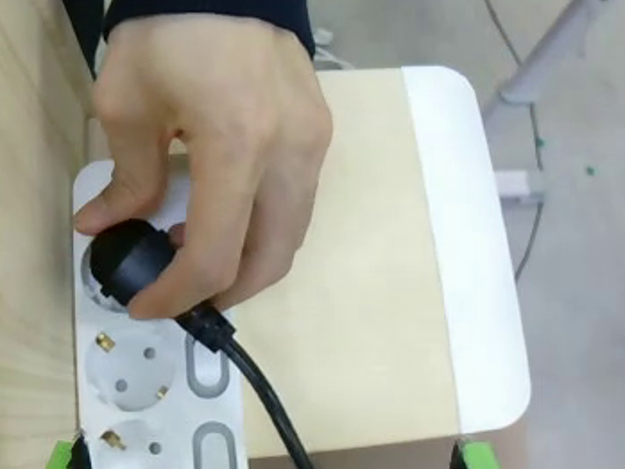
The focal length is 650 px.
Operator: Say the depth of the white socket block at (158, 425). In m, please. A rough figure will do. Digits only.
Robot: 0.25
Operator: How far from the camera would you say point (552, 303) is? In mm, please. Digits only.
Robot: 1348
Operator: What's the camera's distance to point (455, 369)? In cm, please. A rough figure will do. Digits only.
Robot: 31
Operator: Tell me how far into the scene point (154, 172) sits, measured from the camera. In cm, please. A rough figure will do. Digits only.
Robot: 23
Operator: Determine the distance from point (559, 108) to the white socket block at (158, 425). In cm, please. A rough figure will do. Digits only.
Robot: 146
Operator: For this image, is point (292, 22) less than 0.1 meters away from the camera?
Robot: no
